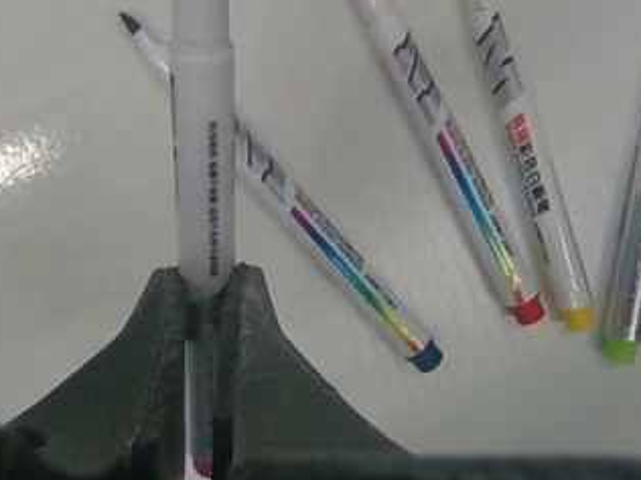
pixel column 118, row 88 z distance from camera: 0.214 m
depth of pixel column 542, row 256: 0.241 m
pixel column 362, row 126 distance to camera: 0.228 m
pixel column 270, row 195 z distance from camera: 0.222 m
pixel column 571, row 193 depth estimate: 0.242 m
